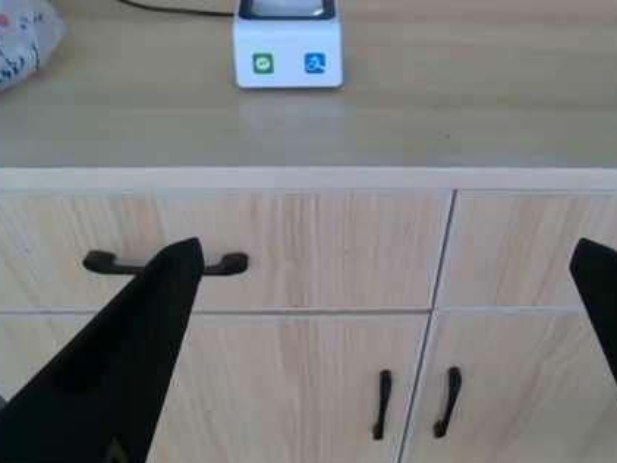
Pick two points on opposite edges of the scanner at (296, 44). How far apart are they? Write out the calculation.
Actual size ~ 9.1 cm
Opposite edges: (233, 44), (342, 44)
Apparent size = 342 - 233 = 109 px
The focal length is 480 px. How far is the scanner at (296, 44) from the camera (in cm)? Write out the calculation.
Depth = focal length * actual size / apparent size = 480 * 9.1 / 109 = 40.1 cm
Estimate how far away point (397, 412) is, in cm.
55.1
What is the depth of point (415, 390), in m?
0.52
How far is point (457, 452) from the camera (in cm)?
62.5
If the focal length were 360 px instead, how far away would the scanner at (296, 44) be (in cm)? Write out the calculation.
Depth = focal length * actual size / apparent size = 360 * 9.1 / 109 = 30.1 cm
